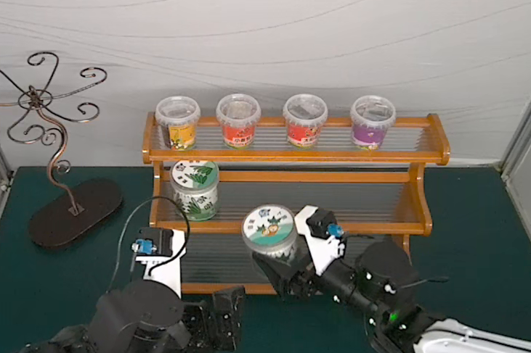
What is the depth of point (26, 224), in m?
1.119
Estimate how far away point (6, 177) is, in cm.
126.2
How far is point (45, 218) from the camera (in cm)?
112.7
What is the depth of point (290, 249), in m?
0.798
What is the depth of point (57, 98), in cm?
90.3
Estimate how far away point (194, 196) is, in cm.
90.3
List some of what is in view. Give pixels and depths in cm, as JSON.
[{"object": "small clear yellow seed container", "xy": [178, 115], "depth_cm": 82.8}, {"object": "small clear container", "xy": [372, 114], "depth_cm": 84.2}, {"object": "small clear container", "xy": [305, 114], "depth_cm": 83.9}, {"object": "jar with green tree lid", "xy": [195, 181], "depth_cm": 89.5}, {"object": "small clear red seed container", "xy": [238, 114], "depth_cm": 83.7}, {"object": "black metal jewelry stand", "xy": [89, 201], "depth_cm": 115.6}]
